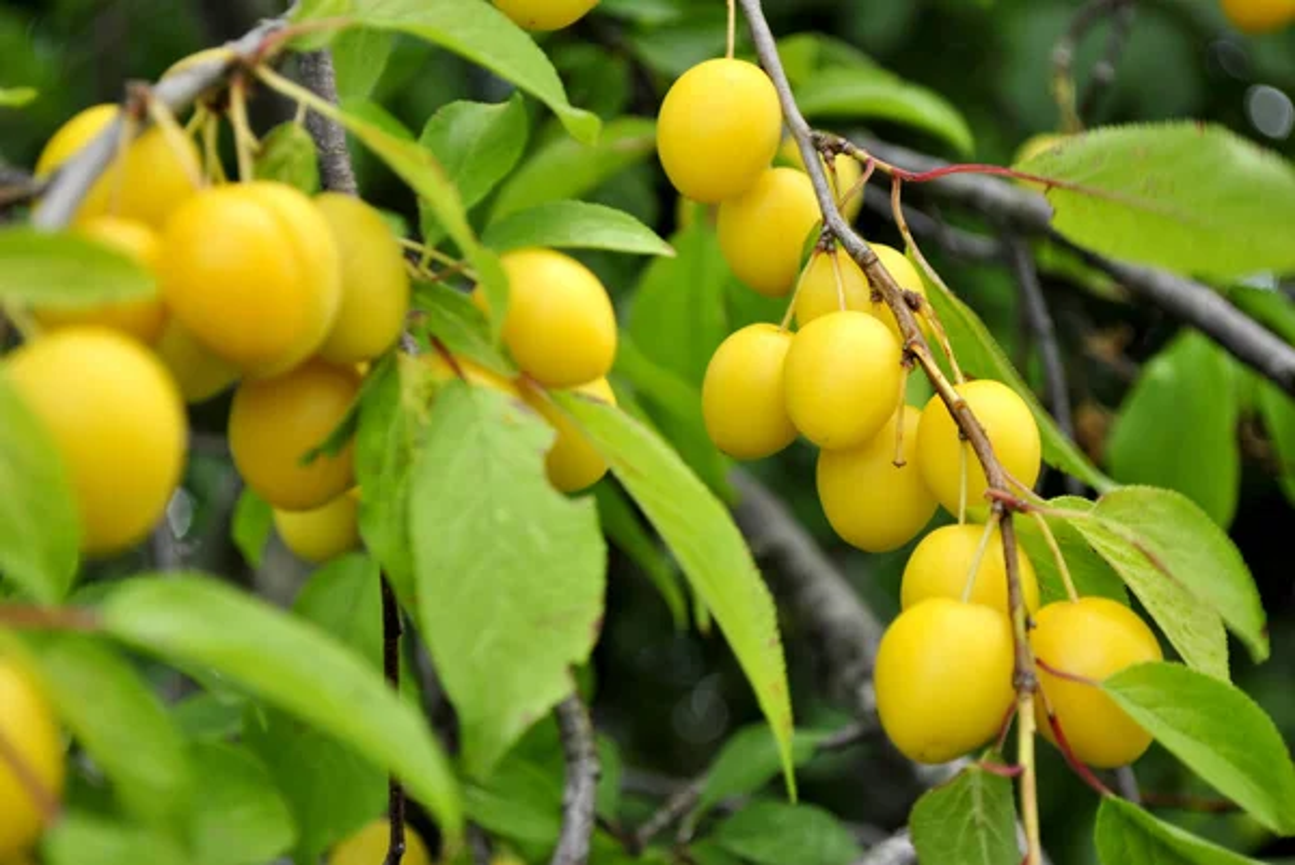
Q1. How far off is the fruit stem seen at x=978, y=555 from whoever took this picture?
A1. 35.9 cm

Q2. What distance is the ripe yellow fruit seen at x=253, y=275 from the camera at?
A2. 30.5 cm

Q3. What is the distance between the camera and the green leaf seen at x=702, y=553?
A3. 34.0 cm

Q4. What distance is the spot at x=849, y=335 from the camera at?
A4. 37.0 cm

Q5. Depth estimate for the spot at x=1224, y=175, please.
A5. 34.7 cm

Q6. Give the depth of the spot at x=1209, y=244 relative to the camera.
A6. 34.6 cm

